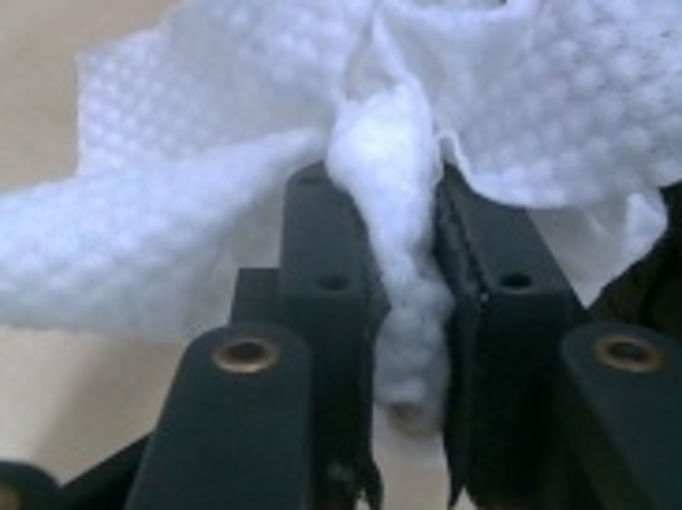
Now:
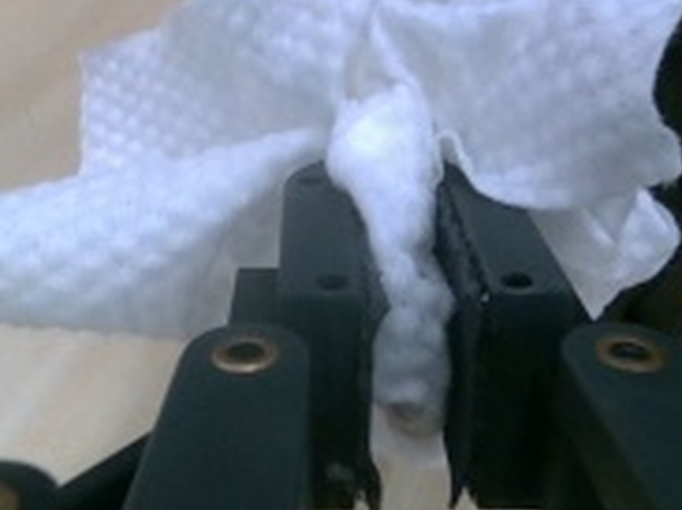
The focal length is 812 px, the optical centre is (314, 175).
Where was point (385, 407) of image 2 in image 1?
on the gripper
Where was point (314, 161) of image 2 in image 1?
moved
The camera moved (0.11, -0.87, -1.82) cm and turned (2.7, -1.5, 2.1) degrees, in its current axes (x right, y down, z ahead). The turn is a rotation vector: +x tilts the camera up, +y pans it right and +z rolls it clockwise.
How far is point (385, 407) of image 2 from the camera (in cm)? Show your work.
In image 1: it moves with the camera, so can't triangulate
Estimated depth: about 8.9 cm
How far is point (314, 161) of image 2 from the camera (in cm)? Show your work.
In image 1: it moved, so can't triangulate
Estimated depth: about 10.5 cm
